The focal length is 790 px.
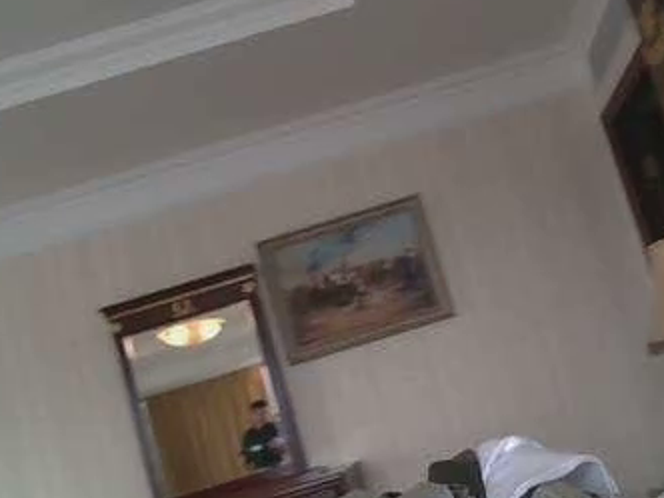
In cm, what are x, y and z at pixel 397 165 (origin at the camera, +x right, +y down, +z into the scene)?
(32.4, -40.4, 381.9)

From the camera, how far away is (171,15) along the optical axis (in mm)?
2935

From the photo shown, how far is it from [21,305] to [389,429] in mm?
1865

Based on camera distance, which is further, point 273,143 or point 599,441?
point 273,143

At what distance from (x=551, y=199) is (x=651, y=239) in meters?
0.510

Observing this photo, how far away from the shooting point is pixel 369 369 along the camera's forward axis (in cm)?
366.7

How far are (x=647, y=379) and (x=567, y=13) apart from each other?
5.594ft

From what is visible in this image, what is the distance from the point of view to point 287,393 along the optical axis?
12.054ft

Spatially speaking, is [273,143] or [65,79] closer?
[65,79]

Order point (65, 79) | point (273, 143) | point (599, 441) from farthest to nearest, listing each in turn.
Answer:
point (273, 143) → point (599, 441) → point (65, 79)

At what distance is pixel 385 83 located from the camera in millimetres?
3689

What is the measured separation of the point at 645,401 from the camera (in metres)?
3.438

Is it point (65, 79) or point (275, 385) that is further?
point (275, 385)

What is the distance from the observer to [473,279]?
12.029 ft

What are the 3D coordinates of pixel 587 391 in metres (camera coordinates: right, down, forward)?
(1.182, 0.658, 3.490)

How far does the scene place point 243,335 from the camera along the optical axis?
374.7cm

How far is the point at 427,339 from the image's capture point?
3650mm

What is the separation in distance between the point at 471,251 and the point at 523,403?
0.756 metres

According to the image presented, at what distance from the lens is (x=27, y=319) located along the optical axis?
3.958 m

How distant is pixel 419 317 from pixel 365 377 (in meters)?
0.378

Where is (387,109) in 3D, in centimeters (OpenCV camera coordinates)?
(27.9, -68.1, 387.3)

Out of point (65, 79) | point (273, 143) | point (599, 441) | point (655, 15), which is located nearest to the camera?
point (655, 15)

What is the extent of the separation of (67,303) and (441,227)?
1.826m
